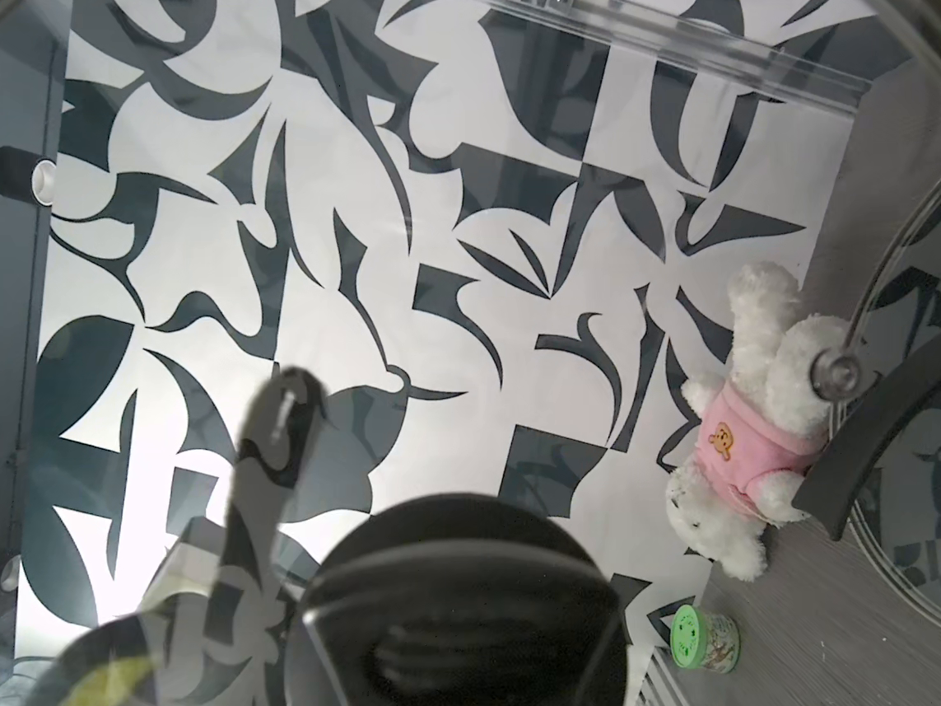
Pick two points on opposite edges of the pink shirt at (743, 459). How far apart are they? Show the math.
Physical size: about 8.7 cm
Opposite edges: (721, 496), (767, 422)
Size in pixels = sqrt((767 - 721)^2 + (496 - 422)^2) = 87 px
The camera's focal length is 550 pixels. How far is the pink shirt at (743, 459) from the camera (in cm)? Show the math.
Distance = focal length * physical size / size in pixels = 550 * 8.7 / 87 = 55.0 cm
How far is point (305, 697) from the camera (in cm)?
8.9
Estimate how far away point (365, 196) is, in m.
0.702
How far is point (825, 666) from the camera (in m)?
0.509
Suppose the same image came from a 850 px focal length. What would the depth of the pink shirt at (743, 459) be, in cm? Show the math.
Distance = focal length * physical size / size in pixels = 850 * 8.7 / 87 = 85.0 cm
